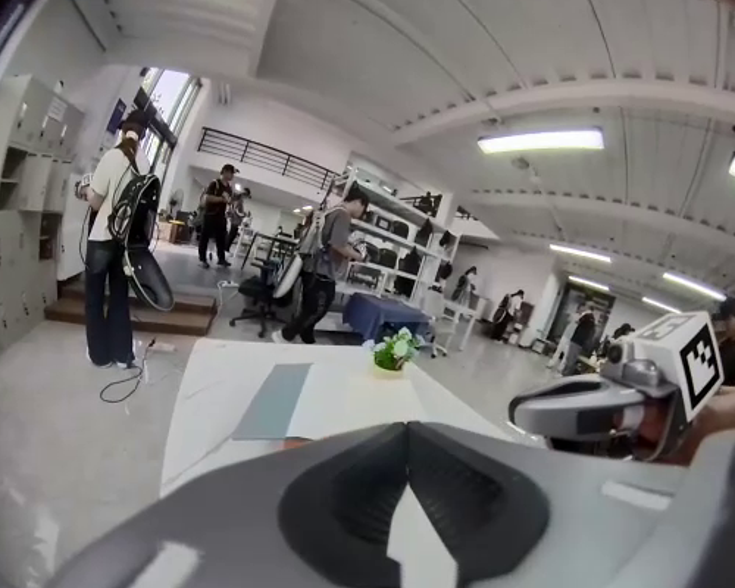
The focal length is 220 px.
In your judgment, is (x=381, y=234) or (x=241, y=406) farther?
(x=381, y=234)

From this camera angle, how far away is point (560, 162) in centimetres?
187.1

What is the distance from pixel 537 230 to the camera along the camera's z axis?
3.96m

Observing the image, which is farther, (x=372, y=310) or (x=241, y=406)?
(x=372, y=310)

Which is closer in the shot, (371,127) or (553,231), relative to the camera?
(371,127)

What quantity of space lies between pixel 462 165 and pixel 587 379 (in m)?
3.77

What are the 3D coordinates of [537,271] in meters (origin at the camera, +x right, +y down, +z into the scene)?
(4.166, -0.659, 4.566)

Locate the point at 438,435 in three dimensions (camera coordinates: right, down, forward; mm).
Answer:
(29, 60, 79)

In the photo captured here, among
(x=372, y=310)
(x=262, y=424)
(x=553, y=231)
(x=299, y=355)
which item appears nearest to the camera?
(x=262, y=424)

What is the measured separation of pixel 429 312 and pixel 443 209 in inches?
78.87

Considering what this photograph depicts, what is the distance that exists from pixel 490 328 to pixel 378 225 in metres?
4.21

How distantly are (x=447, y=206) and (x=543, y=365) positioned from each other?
4077 mm

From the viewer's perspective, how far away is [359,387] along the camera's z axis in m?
0.41

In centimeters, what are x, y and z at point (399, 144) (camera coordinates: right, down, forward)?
(38.5, -209.3, 280.7)

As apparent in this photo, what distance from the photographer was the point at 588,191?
2.00 metres

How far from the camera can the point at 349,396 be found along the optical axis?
0.37 metres

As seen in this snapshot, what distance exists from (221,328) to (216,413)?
2.14 metres

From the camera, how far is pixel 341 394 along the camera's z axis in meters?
0.37

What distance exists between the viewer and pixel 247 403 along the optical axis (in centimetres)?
39.4

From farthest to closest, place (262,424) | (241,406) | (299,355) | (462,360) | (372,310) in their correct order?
(462,360), (372,310), (299,355), (241,406), (262,424)

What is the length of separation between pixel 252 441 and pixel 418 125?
3.21 metres

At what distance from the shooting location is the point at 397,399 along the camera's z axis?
0.40m

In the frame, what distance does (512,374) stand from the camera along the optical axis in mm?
3010
